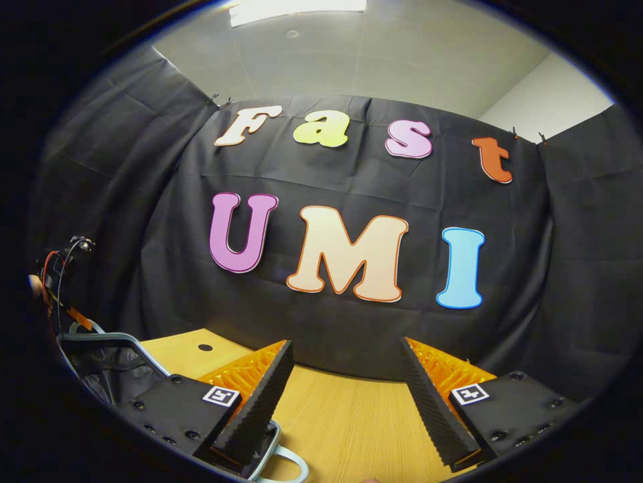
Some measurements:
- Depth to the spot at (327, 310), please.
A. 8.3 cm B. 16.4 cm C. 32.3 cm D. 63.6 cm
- D. 63.6 cm
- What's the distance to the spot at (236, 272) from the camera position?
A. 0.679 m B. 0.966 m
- A. 0.679 m
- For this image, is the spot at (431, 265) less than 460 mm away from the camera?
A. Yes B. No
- B. No
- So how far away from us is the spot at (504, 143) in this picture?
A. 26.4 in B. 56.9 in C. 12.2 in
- A. 26.4 in
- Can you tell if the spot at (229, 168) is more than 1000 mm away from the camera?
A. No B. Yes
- A. No
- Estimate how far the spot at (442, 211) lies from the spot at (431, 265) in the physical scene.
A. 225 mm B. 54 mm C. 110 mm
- A. 225 mm
